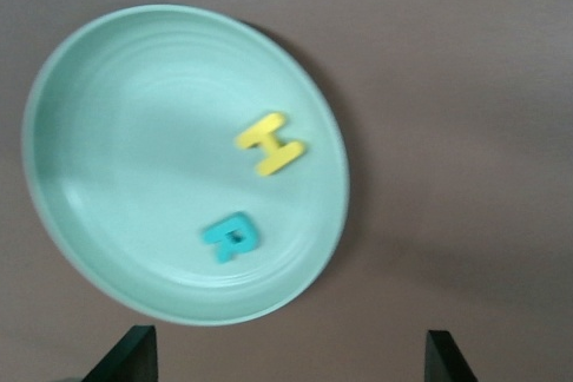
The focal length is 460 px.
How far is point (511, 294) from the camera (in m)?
0.292
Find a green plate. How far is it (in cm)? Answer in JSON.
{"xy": [140, 177], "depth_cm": 29.9}
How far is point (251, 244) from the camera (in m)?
0.295
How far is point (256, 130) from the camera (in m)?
0.269
